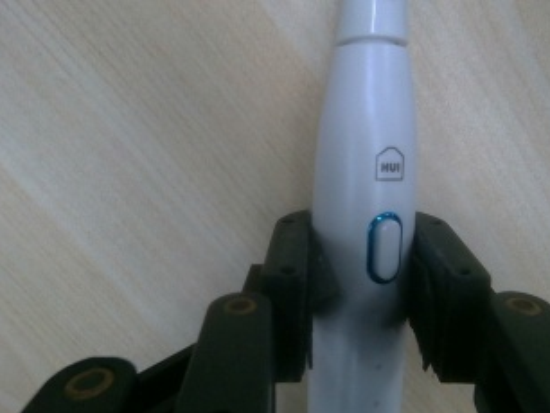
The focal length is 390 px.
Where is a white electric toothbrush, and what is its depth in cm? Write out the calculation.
Pixel: (362, 210)
Edges: (313, 214), (413, 216)
Size in the image = √((413 − 313)² + (216 − 214)²) = 100 px
Real size ≈ 2.2 cm
Depth = focal length × real size / size in the image = 390 × 2.2 / 100 = 8.6 cm
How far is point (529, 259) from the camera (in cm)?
11.7
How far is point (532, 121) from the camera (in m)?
0.106
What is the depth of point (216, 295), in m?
0.119
